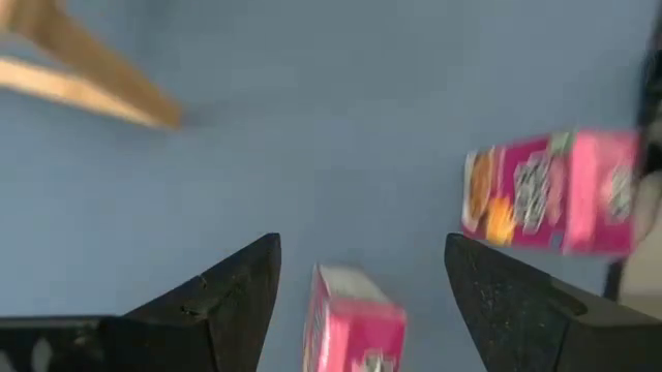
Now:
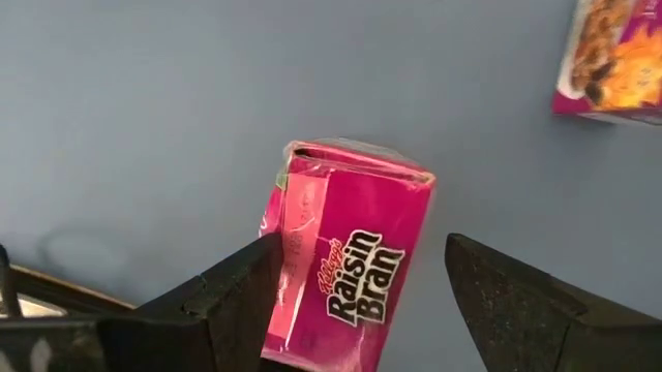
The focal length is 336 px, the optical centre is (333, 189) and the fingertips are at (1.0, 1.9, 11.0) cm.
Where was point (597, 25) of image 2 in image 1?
[476, 189]
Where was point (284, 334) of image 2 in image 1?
out of view
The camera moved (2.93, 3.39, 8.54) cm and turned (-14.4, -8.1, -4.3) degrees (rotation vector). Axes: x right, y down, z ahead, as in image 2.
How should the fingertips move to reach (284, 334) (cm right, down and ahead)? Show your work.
Match in image 1: out of view, so can't triangulate
Depth by eye ≈ 10.6 cm
Right of the camera = (x - centre x) * depth / focal length = (284 - 333) * 10.6 / 336 = -1.5 cm
Down from the camera = (y - centre y) * depth / focal length = (334 - 189) * 10.6 / 336 = 4.6 cm
Offset = (right, down, depth) - fingertips = (-1.5, 4.6, 10.6) - (1.0, 1.9, 11.0) = (-2.5, 2.7, -0.4) cm
Is that point where the fingertips would close? no
